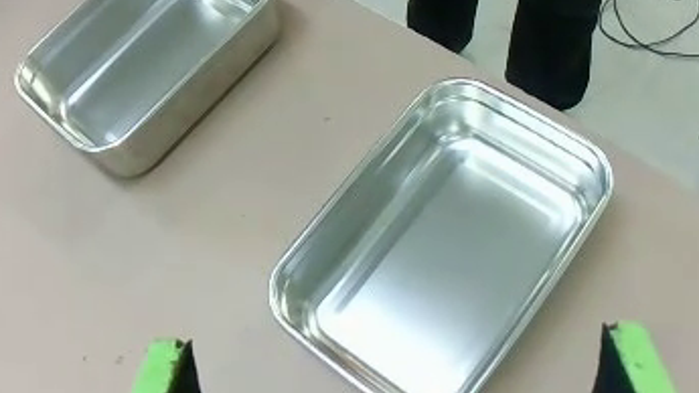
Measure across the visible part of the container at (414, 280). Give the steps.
Actual size ~ 18.8 cm
Edges: (343, 374), (537, 114)
Size in pixels = sqrt((537 - 343)**2 + (374 - 114)**2) = 324 px
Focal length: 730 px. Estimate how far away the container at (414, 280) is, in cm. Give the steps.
Depth = focal length * actual size / size in pixels = 730 * 18.8 / 324 = 42.4 cm
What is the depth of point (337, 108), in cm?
50.3
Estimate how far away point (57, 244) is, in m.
0.48
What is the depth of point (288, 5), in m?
0.56
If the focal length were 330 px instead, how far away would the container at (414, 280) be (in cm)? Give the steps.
Depth = focal length * actual size / size in pixels = 330 * 18.8 / 324 = 19.1 cm
